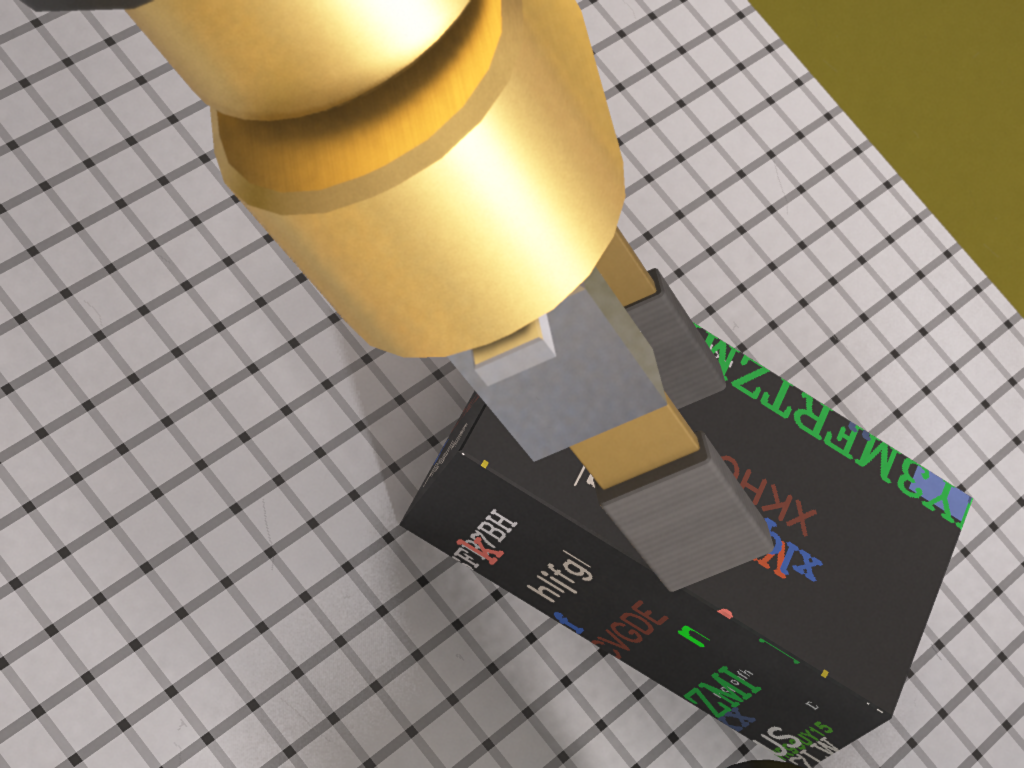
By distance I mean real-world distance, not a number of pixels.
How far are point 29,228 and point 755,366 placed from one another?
0.25m

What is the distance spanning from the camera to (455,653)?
69.4cm

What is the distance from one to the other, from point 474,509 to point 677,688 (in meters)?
0.10

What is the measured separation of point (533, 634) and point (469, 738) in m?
0.04

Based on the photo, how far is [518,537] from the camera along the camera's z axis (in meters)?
0.68

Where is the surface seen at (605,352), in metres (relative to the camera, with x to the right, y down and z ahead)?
(0.016, -0.005, 0.366)

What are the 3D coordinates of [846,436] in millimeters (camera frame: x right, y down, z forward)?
(113, 18, 711)

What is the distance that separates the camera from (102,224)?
718mm

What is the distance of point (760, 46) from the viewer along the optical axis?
861 millimetres

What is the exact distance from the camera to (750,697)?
69.6 centimetres

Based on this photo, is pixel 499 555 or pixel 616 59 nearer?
pixel 499 555

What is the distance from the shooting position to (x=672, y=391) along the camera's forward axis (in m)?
0.46

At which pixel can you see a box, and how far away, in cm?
(752, 626), 66.5 cm

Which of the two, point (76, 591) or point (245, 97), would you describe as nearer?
point (245, 97)

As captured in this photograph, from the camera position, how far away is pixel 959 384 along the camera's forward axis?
820mm

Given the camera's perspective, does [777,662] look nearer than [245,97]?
No

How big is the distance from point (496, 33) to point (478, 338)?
2.02 inches

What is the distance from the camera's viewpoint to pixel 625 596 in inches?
26.78
